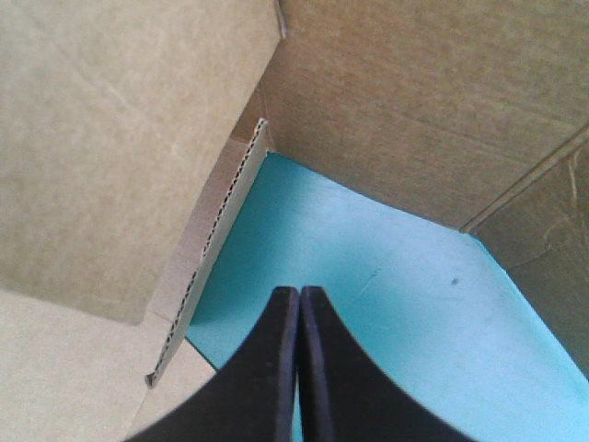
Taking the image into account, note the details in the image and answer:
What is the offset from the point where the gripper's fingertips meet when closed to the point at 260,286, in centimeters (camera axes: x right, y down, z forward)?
(-1.7, 1.1, 10.2)

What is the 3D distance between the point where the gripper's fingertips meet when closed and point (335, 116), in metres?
0.081

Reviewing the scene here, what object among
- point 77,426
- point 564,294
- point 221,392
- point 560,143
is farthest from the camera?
point 77,426

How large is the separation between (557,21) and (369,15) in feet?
0.143

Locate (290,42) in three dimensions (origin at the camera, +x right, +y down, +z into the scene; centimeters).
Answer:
(-0.1, -5.0, 14.5)

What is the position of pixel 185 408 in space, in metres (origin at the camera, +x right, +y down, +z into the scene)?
(-0.016, 0.031, 0.067)

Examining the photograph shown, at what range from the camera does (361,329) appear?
21.5 cm

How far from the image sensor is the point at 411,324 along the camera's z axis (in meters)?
0.212

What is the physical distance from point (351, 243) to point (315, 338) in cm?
13.1

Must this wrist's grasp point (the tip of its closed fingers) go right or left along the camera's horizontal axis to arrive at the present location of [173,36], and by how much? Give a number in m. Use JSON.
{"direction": "left", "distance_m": 0.027}

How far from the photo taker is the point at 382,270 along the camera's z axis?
217 millimetres

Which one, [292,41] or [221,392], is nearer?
[221,392]

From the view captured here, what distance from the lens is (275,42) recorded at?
147 mm

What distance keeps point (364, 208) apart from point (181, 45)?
0.456ft

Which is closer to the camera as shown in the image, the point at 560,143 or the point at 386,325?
the point at 560,143

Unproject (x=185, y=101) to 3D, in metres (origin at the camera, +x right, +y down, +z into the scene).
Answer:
(-0.026, -0.024, 0.110)

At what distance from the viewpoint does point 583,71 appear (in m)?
0.105

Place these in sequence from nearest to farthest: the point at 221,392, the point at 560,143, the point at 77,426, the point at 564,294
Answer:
the point at 221,392 → the point at 560,143 → the point at 564,294 → the point at 77,426

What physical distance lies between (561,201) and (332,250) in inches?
4.08

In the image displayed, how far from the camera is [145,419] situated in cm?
22.5

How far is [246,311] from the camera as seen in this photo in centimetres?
22.4

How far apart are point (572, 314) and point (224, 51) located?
6.33 inches

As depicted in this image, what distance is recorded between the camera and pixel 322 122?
0.587 feet

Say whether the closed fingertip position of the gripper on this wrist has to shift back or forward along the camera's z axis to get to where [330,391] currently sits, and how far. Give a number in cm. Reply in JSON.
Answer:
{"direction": "back", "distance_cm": 5.0}

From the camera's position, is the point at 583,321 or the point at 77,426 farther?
the point at 77,426

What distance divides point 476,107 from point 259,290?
0.136 metres

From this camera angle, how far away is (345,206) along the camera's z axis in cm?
22.3
